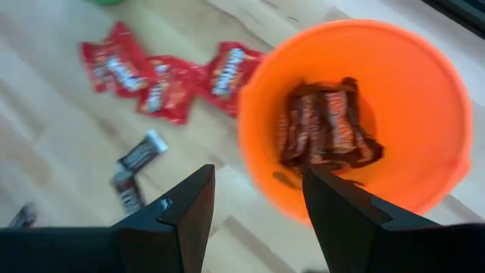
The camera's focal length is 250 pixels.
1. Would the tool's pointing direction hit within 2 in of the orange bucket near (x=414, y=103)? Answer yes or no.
No.
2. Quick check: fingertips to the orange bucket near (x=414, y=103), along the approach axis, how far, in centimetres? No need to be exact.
9 cm.
